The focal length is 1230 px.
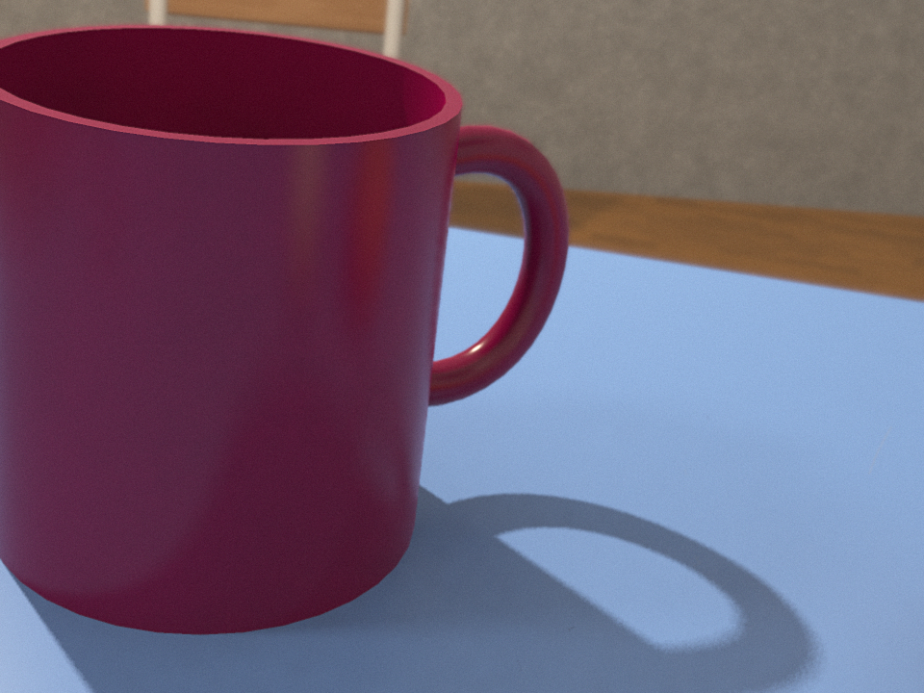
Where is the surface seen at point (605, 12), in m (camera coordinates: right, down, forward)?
(0.367, -0.853, 3.148)

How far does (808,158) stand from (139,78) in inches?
130.67

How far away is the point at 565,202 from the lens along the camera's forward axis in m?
0.264

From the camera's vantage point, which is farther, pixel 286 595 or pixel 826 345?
pixel 826 345

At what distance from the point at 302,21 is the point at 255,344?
1908 mm

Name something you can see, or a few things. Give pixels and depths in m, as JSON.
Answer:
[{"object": "mug", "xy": [233, 315], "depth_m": 0.193}]

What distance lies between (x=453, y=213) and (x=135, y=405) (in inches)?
112.76

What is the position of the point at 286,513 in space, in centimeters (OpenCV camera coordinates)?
(-3.0, 2.9, 21.2)

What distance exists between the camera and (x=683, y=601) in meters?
0.244

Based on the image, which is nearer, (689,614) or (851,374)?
(689,614)

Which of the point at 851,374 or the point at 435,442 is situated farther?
the point at 851,374

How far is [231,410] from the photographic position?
20.0cm

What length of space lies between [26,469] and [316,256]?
0.066m

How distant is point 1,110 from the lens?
0.189 m

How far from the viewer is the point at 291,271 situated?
193 millimetres

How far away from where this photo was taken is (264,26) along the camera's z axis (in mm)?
3069

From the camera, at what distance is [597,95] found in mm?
3238

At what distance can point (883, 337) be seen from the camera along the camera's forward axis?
0.384 m
